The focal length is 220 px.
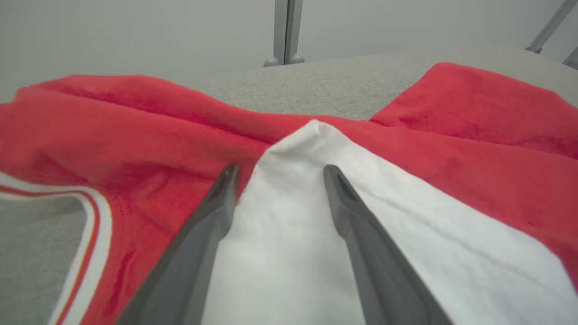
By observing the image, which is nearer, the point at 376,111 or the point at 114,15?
the point at 376,111

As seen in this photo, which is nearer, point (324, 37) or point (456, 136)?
point (456, 136)

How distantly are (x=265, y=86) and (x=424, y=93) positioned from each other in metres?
0.14

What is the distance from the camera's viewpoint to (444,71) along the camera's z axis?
176 millimetres

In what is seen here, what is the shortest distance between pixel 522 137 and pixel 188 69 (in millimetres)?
529

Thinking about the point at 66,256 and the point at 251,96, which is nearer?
the point at 66,256

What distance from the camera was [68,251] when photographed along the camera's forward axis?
0.324ft

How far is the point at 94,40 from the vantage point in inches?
14.85

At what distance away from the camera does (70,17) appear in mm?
323

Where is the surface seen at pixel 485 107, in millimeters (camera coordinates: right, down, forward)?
(147, -38, 161)

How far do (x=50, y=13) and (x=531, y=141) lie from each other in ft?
1.98

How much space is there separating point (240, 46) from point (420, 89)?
1.311 ft

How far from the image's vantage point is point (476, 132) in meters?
0.15

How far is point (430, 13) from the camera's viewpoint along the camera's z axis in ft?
1.73

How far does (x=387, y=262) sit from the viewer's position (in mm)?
62

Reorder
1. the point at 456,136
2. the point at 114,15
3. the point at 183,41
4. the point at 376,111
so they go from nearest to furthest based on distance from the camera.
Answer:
1. the point at 456,136
2. the point at 376,111
3. the point at 114,15
4. the point at 183,41

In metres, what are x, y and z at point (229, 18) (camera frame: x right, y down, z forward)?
(-0.112, -0.263, 0.411)

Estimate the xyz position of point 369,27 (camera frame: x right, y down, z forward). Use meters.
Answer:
(0.195, -0.317, 0.527)

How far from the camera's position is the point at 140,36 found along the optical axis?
1.308 feet

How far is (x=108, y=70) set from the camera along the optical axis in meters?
0.42

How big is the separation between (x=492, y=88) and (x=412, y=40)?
21.14 inches

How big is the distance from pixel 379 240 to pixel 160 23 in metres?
0.50

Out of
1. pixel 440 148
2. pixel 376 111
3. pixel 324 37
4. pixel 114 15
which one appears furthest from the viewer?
pixel 324 37
